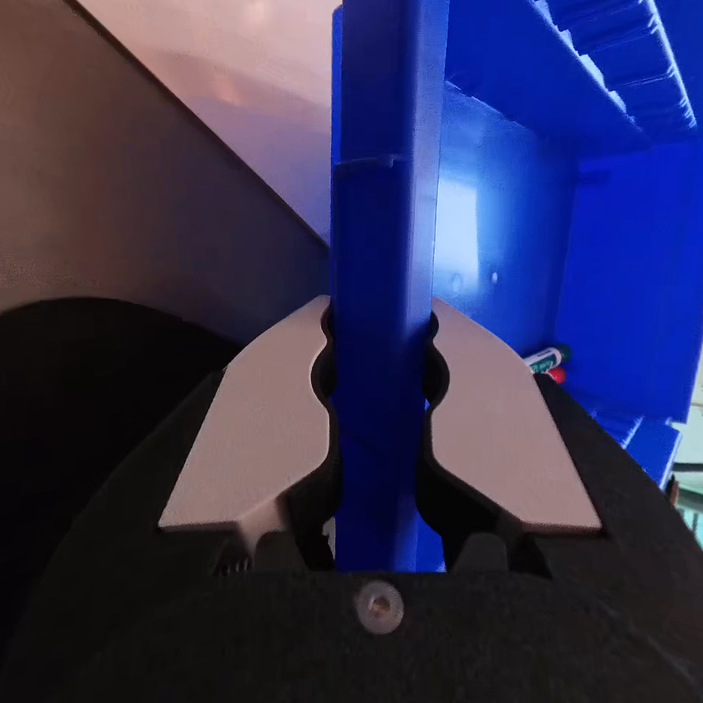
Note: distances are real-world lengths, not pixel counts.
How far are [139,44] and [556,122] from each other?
21.3 cm

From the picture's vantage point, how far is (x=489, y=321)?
24.5 cm

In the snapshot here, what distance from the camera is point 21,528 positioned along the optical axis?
0.12 meters

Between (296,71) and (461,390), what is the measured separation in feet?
0.55

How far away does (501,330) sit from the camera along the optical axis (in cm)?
25.9

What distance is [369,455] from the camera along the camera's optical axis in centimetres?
12.1

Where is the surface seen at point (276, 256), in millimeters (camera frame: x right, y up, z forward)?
(-33, 44, 183)

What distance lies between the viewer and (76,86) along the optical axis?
12.5 centimetres

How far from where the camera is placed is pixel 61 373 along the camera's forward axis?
12.0 cm

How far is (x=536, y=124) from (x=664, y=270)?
0.508 feet

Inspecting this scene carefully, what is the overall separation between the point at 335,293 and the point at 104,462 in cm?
8.8

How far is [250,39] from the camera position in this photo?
0.16m

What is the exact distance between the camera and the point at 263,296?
0.18m

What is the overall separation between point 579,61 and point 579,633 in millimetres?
203

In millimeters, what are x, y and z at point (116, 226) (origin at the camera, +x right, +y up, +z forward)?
(-78, 43, 139)

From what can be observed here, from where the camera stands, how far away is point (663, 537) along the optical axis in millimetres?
59

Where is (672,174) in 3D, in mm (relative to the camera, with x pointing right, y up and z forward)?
(231, 127, 261)

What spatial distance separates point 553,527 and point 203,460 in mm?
61
